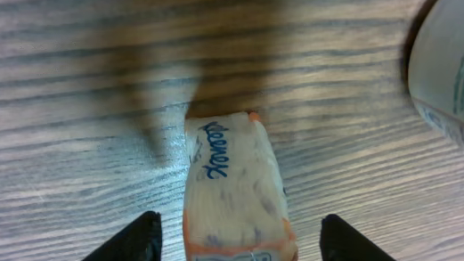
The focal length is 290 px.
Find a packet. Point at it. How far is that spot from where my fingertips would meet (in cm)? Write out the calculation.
Where the fingertips would meet: pixel (243, 230), depth ≈ 9.5 cm
Packet: pixel (240, 238), depth ≈ 6.6 cm
Forward = object depth − fingertip depth = 6.6 − 9.5 = -2.9 cm
Right of the fingertips ≈ -0.1 cm
Down from the fingertips ≈ -0.9 cm
Distance = √(forward² + right² + down²) = √((-2.9)² + (-0.1)² + (-0.9)²) = 3.0 cm
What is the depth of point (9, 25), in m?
0.077
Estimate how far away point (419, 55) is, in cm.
9.3
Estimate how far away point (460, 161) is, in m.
0.135
